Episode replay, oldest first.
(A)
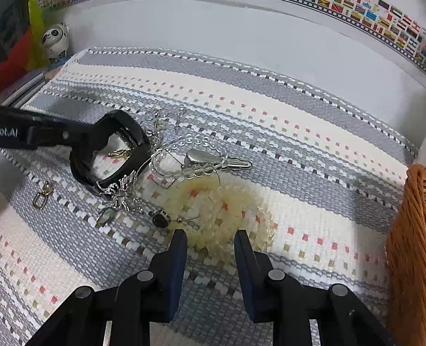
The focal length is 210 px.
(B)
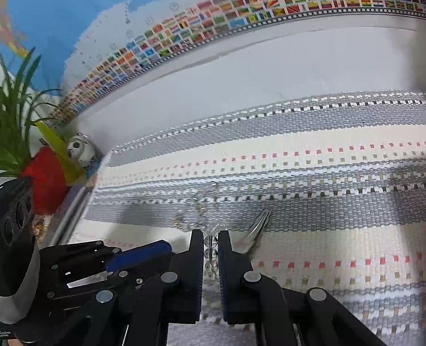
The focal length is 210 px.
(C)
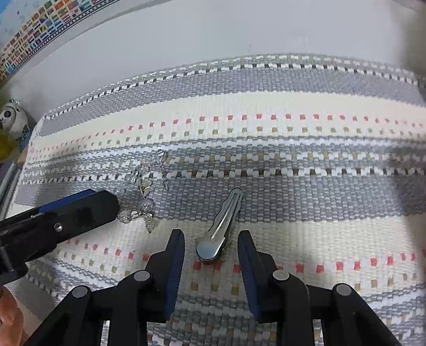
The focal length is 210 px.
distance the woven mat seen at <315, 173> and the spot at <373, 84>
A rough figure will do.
roughly 14 cm
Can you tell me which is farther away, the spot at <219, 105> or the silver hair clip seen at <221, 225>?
the spot at <219, 105>
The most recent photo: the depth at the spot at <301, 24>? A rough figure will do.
roughly 17 cm
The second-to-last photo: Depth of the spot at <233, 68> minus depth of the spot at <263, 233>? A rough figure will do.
roughly 8 cm
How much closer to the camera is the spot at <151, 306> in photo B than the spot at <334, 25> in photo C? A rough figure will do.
10 cm
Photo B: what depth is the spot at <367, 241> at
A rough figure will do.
roughly 13 cm
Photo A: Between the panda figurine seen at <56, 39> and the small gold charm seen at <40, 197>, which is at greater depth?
the panda figurine
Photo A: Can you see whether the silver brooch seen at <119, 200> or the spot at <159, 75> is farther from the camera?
the spot at <159, 75>
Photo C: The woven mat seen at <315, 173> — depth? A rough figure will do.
roughly 14 cm
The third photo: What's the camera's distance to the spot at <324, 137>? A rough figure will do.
roughly 15 cm
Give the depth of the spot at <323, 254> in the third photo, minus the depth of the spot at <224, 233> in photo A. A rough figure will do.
-3 cm
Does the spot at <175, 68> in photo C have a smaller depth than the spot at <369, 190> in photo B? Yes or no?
no
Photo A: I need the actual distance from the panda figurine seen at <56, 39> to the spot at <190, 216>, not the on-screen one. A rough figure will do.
roughly 49 cm
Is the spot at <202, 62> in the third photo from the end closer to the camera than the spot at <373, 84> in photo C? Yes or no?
no
